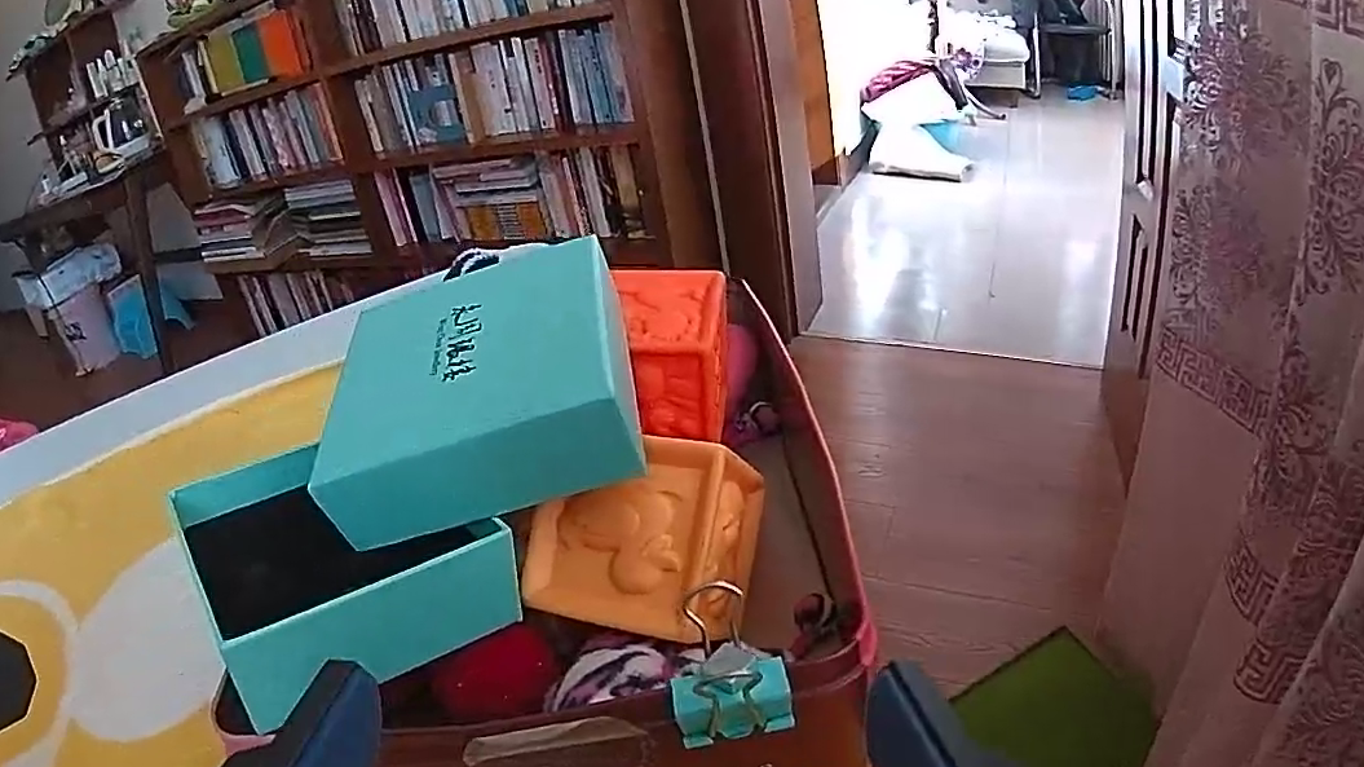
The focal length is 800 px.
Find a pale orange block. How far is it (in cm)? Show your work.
Pixel: (650, 543)
Endpoints: (533, 514), (756, 554)
Span in the image = sqrt((756 - 533)^2 + (554 - 514)^2) = 227 px
True span: about 6.2 cm
Distance = focal length * true span / span in the image = 800 * 6.2 / 227 = 21.9 cm
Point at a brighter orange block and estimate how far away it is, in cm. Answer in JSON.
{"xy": [676, 349], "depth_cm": 24.4}
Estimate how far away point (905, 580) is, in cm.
117.0
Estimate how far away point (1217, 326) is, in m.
0.58
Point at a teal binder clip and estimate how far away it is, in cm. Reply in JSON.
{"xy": [735, 699], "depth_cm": 15.9}
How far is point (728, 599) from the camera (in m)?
0.21
